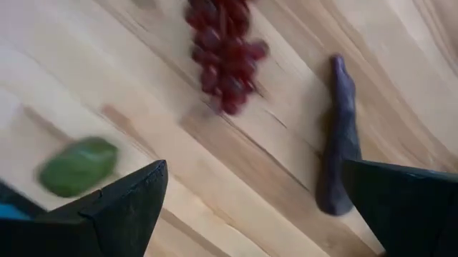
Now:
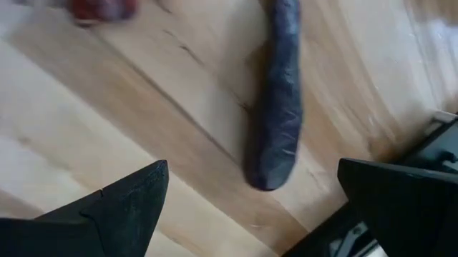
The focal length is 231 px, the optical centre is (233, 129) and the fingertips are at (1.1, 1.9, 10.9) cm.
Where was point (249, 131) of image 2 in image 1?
[321, 171]
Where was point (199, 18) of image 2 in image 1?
[284, 100]
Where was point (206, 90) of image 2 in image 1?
[289, 144]
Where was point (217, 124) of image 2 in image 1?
[297, 167]
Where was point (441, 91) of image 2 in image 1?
out of view
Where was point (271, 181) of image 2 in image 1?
[339, 208]
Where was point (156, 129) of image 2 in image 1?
[256, 171]
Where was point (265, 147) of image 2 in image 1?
[334, 184]
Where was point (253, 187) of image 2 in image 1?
[325, 212]
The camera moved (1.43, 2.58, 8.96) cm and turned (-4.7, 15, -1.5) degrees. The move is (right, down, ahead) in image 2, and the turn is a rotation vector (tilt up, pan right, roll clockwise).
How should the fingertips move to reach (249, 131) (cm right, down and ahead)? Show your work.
Same point in image 1: (321, 171)
Lens distortion: small
Without the rotation = (321, 171) rotated by (4.7, -15, 1.5) degrees = (255, 151)
Parallax in y = 151 - 131 = 20 px
Pixels from centre = 151 - 129 = 22 px
Depth = (focal length × move down - pixels from centre × move ahead) / parallax = (231 × 2.58 - 22 × 8.96) / 20 = (595.98 - 197.12) / 20 = 398.86 / 20 = 19.9 cm
Right of the camera = (x - centre x) × depth / focal length = (249 - 233) × 19.9 / 231 = 1.4 cm
Down from the camera = (y - centre y) × depth / focal length = (131 - 129) × 19.9 / 231 = 0.2 cm
Offset = (right, down, depth) - fingertips = (1.4, 0.2, 19.9) - (1.1, 1.9, 10.9) = (0.3, -1.7, 9.0) cm
Between the fingers? no
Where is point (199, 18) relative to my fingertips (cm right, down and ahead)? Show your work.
Same point in image 1: (284, 100)
Lens distortion: small
Without the rotation = (284, 100) rotated by (4.7, -15, 1.5) degrees = (224, 82)
Parallax in y = 82 - 18 = 64 px
Pixels from centre = 82 - 129 = -47 px
Depth = (focal length × move down - pixels from centre × move ahead) / parallax = (231 × 2.58 - (-47) × 8.96) / 64 = (595.98 - (-421.12)) / 64 = 1017.1 / 64 = 15.9 cm
Right of the camera = (x - centre x) × depth / focal length = (199 - 233) × 15.9 / 231 = -2.3 cm
Down from the camera = (y - centre y) × depth / focal length = (18 - 129) × 15.9 / 231 = -7.6 cm
Offset = (right, down, depth) - fingertips = (-2.3, -7.6, 15.9) - (1.1, 1.9, 10.9) = (-3.4, -9.5, 5.0) cm
Between the fingers? no
